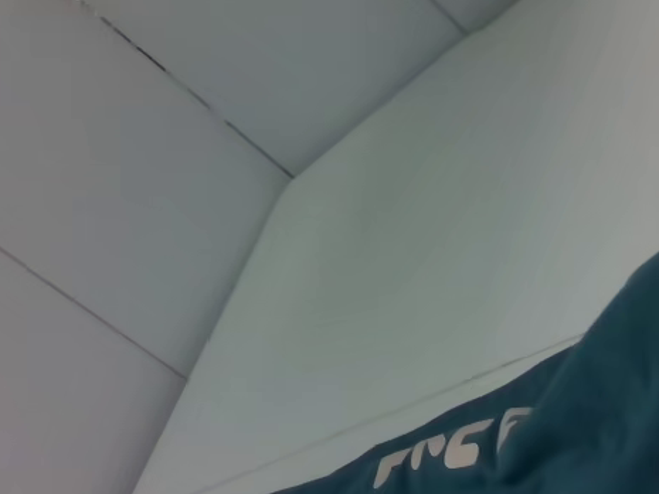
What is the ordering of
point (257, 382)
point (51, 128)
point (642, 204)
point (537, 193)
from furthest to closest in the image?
point (51, 128) → point (257, 382) → point (537, 193) → point (642, 204)

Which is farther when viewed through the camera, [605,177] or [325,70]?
[325,70]

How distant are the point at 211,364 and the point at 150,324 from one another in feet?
0.338

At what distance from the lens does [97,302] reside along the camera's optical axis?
42.15 inches

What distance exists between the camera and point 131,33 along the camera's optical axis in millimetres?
1204

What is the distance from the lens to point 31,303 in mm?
1020

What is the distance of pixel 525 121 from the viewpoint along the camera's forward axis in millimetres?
777

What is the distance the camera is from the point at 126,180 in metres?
1.147

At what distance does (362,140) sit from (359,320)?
17.79 inches

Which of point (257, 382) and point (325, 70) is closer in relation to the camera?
point (257, 382)

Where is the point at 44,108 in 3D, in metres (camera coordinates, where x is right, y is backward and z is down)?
(-0.366, -1.106, -0.179)

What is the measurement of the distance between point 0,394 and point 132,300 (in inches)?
8.05

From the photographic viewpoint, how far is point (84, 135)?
1.129m

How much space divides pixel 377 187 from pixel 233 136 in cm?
36.8

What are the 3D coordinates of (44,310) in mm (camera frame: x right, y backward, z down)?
(-343, -1027, 77)

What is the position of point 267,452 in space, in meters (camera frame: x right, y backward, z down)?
(-0.055, -0.755, 0.182)

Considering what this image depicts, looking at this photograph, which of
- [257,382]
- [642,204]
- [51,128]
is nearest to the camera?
[642,204]

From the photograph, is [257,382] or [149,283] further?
[149,283]

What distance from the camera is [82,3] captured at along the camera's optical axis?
1.186 m

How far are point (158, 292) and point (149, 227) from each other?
0.297 feet

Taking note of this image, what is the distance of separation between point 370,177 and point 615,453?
2.235ft

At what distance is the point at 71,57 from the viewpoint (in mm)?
1151

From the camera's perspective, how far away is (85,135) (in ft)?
3.708
